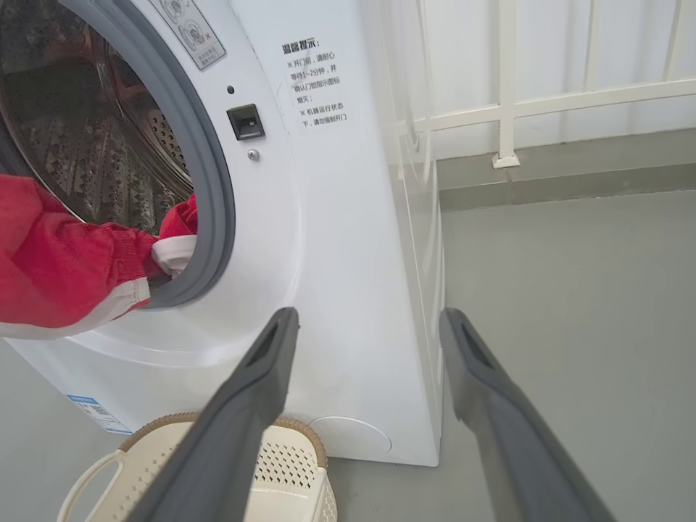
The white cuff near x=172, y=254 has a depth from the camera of 385 mm.
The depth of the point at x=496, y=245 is 896 mm.
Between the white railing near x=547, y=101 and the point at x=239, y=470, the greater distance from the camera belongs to the white railing near x=547, y=101.
